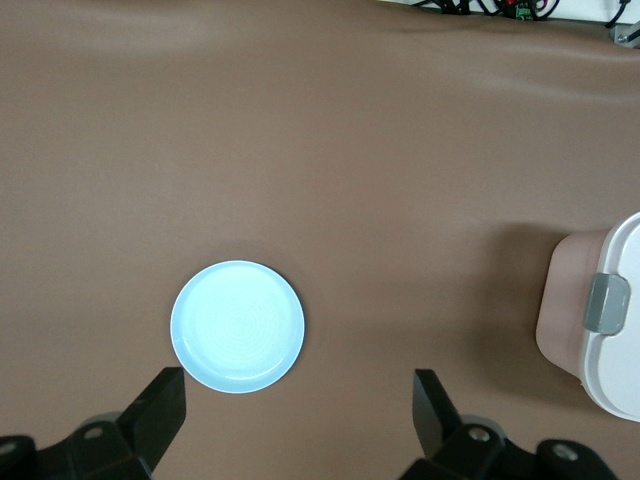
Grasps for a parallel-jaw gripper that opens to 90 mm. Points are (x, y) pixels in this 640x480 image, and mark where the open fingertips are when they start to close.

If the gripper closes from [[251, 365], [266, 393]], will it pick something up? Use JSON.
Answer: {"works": true}

